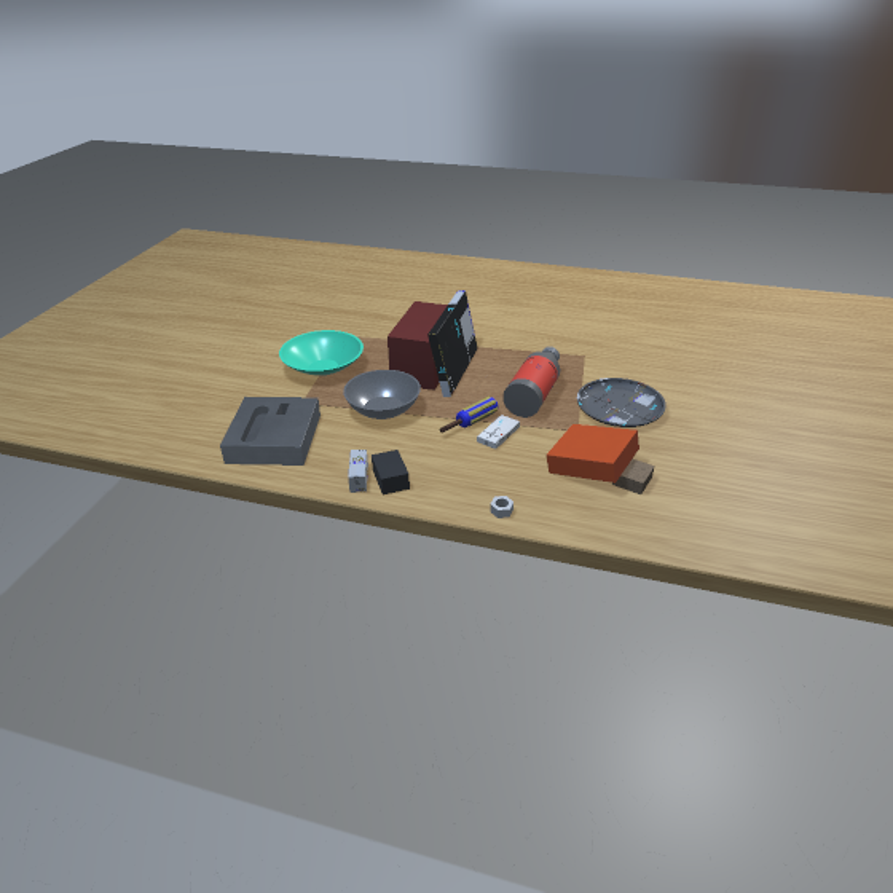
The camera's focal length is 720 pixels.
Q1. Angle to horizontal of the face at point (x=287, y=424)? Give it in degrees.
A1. 0

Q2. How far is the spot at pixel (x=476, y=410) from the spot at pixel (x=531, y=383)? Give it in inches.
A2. 3.5

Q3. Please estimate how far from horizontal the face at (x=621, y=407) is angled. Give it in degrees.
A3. 0

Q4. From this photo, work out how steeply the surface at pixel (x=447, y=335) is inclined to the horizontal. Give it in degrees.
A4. 77

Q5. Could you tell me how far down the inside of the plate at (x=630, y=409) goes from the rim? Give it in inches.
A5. 0.4

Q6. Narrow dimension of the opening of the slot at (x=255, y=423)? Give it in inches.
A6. 0.8

